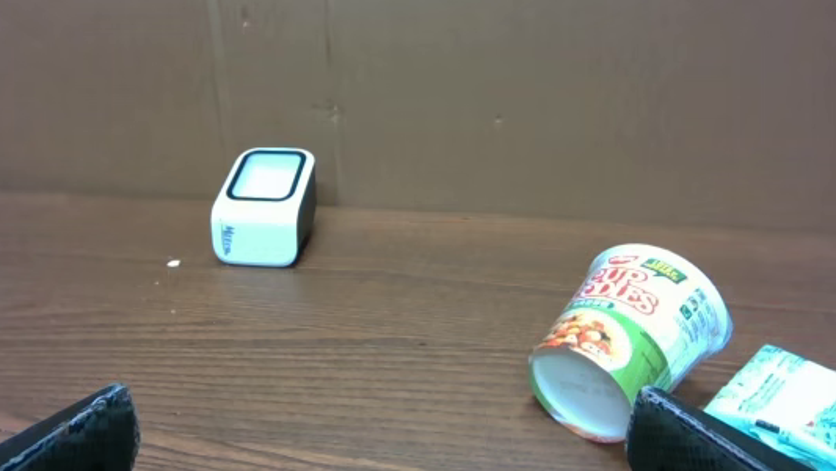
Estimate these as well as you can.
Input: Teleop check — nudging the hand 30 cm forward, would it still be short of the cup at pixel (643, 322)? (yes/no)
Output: No
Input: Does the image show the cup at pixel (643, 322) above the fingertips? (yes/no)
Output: Yes
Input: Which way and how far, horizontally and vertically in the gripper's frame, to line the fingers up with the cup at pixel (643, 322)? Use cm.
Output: 15 right, 10 down
